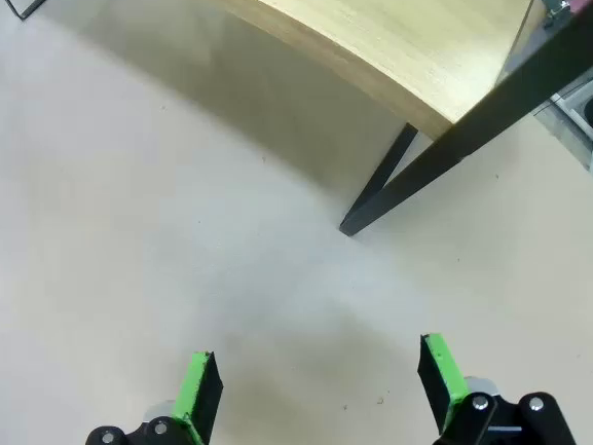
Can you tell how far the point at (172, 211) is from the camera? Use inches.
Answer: about 9.7 inches
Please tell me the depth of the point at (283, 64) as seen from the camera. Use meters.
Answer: about 0.277 meters
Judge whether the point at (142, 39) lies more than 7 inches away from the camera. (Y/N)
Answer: Y
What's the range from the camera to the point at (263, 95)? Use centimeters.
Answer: about 27.0 centimeters
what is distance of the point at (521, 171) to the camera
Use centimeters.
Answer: about 28.1 centimeters
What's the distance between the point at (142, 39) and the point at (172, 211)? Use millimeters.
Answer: about 158 millimeters
